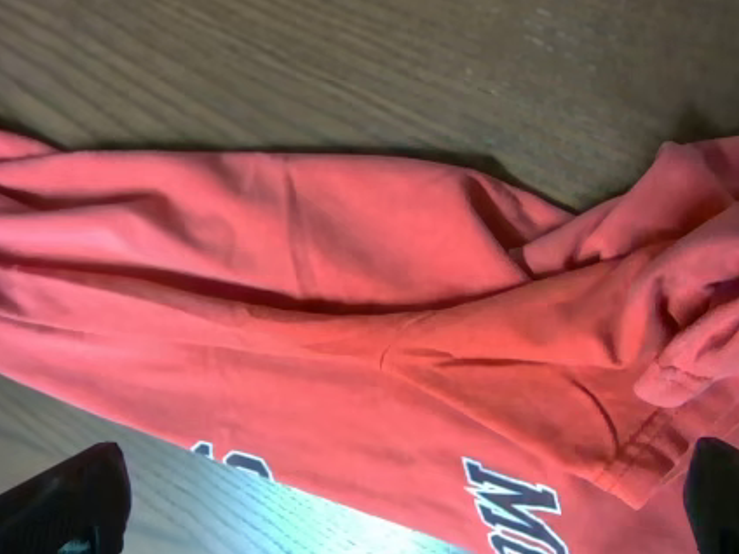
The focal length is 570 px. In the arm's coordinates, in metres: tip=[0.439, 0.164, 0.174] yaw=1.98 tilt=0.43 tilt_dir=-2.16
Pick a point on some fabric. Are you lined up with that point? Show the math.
Fabric: pixel (461, 354)
Where the gripper would land: (489, 341)
Offset right in the picture ≈ -0.013 m
Offset up in the picture ≈ -0.007 m
Picture right, in the arm's axes = (cos(yaw), sin(yaw)) = (cos(1.98), sin(1.98)) = (-0.398, 0.917)
Picture up, in the arm's axes = (-sin(yaw), cos(yaw)) = (-0.917, -0.398)
Move = offset right × picture right + offset up × picture up = -0.013 × (-0.398, 0.917) + (-0.007) × (-0.917, -0.398) = (0.012, -0.009) m
Target = tip + move = (0.439, 0.164) + (0.012, -0.009) = (0.451, 0.155) m
Length of the move = √(0.012² + (-0.009)²) = 0.015 m
Lined up (within 0.02 m)? 0.015 < 0.02, so yes
